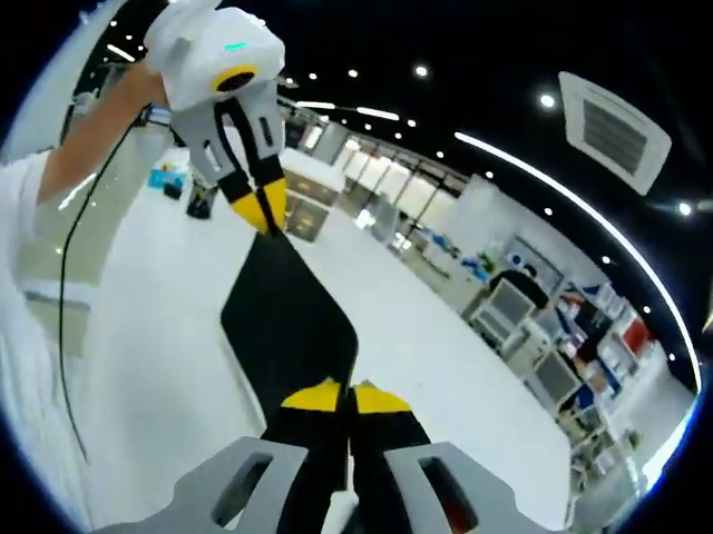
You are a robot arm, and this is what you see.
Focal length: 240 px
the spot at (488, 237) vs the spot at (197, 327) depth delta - 3988 millimetres.
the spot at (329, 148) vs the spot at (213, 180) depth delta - 5955 millimetres.
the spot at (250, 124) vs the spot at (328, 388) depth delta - 37 millimetres.
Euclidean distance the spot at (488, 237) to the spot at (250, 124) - 5134 millimetres.
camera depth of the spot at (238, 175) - 149 millimetres.
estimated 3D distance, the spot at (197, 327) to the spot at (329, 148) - 6919 millimetres.
